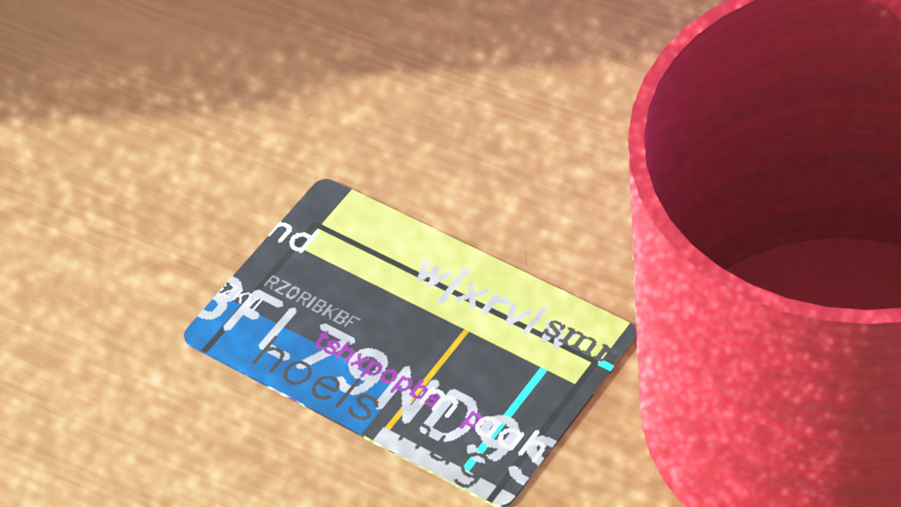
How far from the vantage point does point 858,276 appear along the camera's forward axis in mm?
561

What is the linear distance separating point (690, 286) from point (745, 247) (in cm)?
9.4

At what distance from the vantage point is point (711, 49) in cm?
50.7

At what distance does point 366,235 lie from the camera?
58.4cm

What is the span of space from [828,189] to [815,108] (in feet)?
0.088

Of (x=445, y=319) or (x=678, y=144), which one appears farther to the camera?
(x=445, y=319)

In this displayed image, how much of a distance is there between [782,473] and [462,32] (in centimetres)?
16.7

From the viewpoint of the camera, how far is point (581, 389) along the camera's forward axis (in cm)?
55.3

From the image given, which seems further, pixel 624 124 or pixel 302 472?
pixel 624 124

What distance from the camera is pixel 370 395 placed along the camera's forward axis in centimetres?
55.6

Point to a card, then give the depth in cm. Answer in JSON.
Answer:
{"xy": [412, 340], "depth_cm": 56.4}

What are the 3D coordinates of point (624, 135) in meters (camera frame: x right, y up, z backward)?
(0.040, 0.027, -0.597)

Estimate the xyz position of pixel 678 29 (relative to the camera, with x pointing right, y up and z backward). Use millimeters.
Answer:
(54, 53, -616)

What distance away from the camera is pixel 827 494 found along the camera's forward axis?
1.635 feet

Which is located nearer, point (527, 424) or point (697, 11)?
point (527, 424)

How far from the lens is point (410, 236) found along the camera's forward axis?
0.582 meters

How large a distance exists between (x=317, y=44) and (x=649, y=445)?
0.143m

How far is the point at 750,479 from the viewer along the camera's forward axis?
19.86 inches
